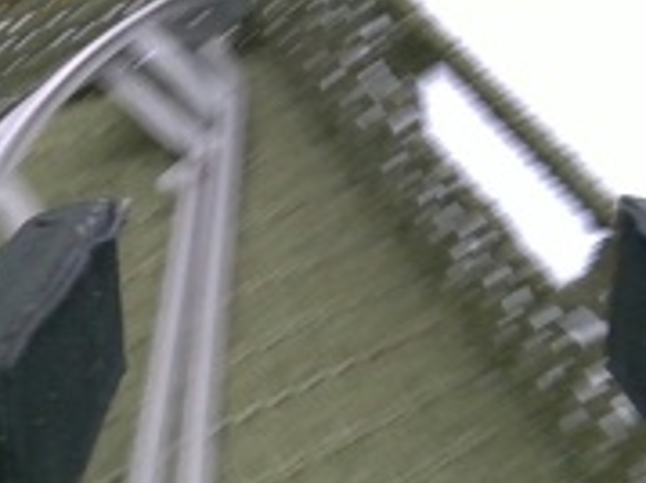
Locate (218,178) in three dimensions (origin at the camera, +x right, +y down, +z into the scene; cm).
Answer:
(-4.5, -2.7, 32.9)

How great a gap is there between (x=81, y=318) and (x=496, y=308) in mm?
202

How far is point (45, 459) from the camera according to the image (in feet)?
0.251

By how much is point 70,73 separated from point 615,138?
246 mm

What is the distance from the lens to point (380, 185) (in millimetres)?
314

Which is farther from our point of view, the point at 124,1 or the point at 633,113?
the point at 633,113

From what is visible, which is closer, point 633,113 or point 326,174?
point 326,174

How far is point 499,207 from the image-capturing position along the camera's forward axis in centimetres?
24.9

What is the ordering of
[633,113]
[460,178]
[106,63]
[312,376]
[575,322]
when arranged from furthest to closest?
1. [633,113]
2. [106,63]
3. [312,376]
4. [460,178]
5. [575,322]

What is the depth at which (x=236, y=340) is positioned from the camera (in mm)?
292

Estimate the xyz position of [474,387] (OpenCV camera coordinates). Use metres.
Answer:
(0.054, 0.052, 0.286)

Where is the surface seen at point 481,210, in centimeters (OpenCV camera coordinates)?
(5.1, -1.0, 25.5)

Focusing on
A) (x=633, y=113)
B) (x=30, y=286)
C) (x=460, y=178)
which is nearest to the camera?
(x=30, y=286)

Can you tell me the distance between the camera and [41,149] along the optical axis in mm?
341

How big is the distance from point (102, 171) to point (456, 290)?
15.8 cm

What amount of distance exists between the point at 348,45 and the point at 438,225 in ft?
0.246

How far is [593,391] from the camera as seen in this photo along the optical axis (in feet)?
0.773

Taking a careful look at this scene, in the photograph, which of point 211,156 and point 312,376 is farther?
point 211,156

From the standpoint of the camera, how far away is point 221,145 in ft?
1.102

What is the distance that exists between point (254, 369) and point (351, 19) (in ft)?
0.432

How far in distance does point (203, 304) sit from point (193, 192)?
51 millimetres

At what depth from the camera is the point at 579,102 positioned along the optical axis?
1.258 feet

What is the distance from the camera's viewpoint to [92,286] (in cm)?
8.9
